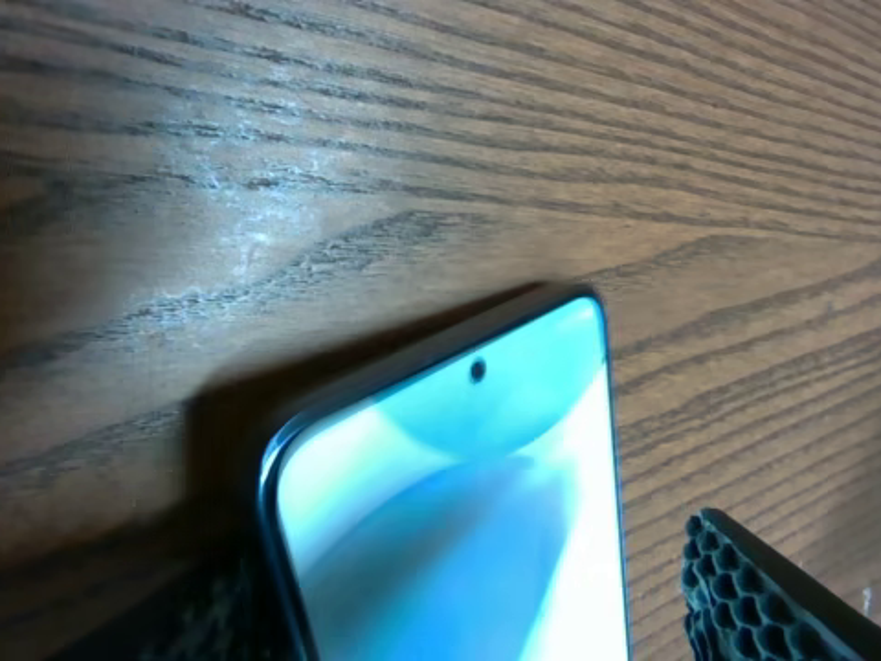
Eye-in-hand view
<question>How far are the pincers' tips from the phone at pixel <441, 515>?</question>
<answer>0.7 centimetres.</answer>
